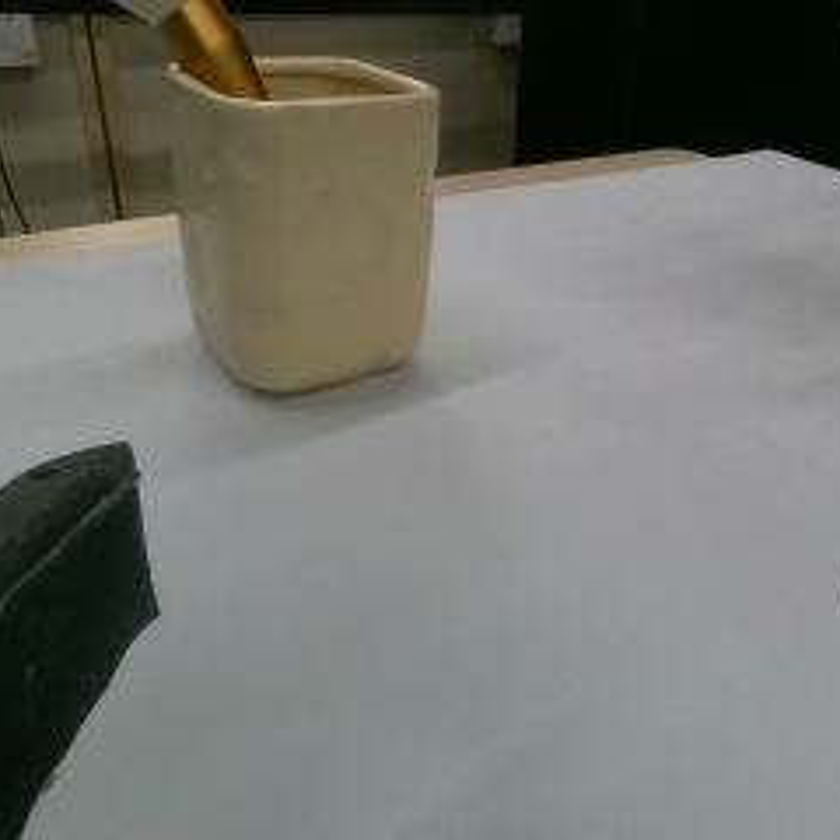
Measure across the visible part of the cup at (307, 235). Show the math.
Actual size ≈ 13.3 cm
Opposite edges: (302, 61), (313, 386)
Size in the image = √((313 − 302)² + (386 − 61)²) = 325 px
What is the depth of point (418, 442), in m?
0.276
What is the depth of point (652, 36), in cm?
142.0
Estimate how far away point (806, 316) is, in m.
0.391
